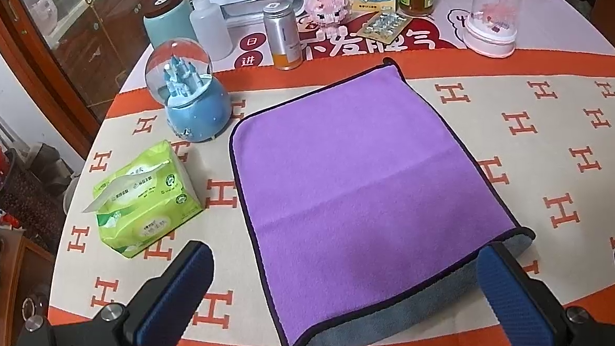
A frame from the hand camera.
Mirror this picture across its horizontal midline: is the green tissue pack now right or left of centre?
Answer:
left
If you faced the camera, which of your ears, left or right, would be nearer to the green tissue pack?
Answer:
right
